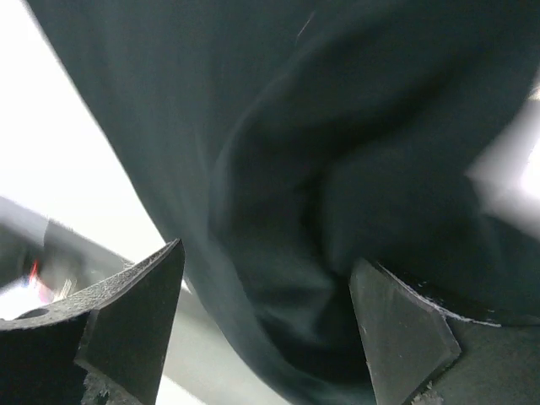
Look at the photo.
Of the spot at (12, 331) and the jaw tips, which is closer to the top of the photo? The jaw tips
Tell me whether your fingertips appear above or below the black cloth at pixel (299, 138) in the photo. Below
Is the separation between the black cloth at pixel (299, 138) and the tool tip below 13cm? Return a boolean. True
